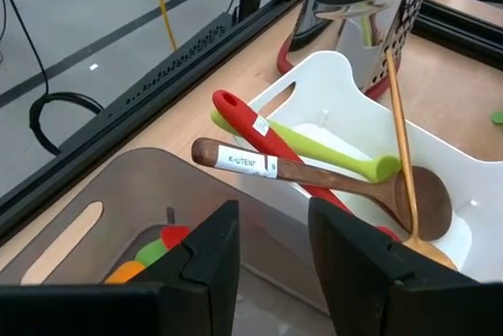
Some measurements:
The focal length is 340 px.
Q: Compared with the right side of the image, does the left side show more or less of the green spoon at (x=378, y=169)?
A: Less.
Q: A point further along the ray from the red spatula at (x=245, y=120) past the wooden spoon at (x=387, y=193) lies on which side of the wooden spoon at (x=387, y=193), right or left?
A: Right.
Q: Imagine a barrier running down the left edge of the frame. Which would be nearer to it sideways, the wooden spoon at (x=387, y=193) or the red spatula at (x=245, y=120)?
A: The red spatula.
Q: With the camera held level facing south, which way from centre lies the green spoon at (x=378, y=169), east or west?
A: West.
